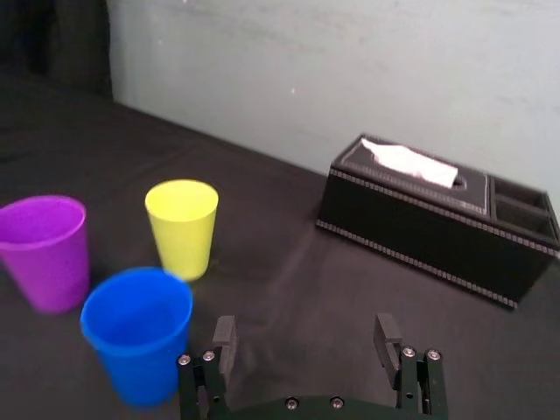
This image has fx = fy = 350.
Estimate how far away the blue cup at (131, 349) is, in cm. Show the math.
True size: about 8.9 cm
Opposite edges: (124, 400), (143, 268)
Size in pixels = sqrt((143 - 124)^2 + (400 - 268)^2) = 133 px
Depth = focal length * true size / size in pixels = 350 * 8.9 / 133 = 23.4 cm
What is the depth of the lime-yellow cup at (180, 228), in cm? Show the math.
True size: about 5.5 cm
Opposite edges: (150, 224), (213, 234)
Size in pixels = sqrt((213 - 150)^2 + (234 - 224)^2) = 64 px
Depth = focal length * true size / size in pixels = 350 * 5.5 / 64 = 30.1 cm
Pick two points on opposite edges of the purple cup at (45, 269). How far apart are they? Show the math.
True size: about 9.7 cm
Opposite edges: (45, 196), (45, 312)
Size in pixels = 312 - 196 = 116 px
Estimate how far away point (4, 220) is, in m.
0.262
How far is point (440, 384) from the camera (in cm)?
13.9
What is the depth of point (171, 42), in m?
0.889
